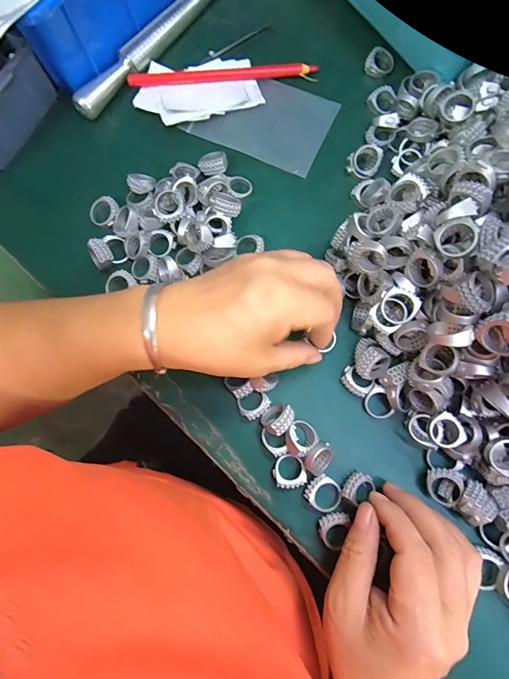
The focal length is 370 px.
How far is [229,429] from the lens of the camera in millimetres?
276

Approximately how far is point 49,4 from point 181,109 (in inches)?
4.22

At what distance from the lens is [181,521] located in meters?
0.204

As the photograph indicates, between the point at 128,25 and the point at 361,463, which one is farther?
the point at 128,25

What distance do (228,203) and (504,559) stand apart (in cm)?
31.2

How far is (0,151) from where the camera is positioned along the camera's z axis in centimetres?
31.5

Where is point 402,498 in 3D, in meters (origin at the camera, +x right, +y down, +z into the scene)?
(0.095, 0.102, 0.238)

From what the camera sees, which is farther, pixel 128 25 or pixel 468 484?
pixel 128 25

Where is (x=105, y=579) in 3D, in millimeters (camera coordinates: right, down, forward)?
(-63, 102, 158)

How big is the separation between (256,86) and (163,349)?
269mm

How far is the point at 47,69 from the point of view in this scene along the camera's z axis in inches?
12.23

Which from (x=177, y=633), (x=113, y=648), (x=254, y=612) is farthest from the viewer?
(x=254, y=612)

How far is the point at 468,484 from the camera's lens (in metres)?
0.246

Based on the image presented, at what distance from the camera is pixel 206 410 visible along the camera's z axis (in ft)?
0.919

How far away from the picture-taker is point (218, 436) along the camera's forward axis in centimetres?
27.5

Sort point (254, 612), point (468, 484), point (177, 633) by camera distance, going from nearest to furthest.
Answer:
point (177, 633), point (254, 612), point (468, 484)

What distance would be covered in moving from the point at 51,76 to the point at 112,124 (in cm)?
5.8

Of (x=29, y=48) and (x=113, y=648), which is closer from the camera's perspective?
(x=113, y=648)

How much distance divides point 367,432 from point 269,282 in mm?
145

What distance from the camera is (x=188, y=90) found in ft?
1.066

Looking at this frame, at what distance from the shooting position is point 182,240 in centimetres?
28.7

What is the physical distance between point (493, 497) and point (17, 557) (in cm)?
26.6

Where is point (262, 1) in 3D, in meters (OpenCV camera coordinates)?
(0.008, -0.323, 0.354)
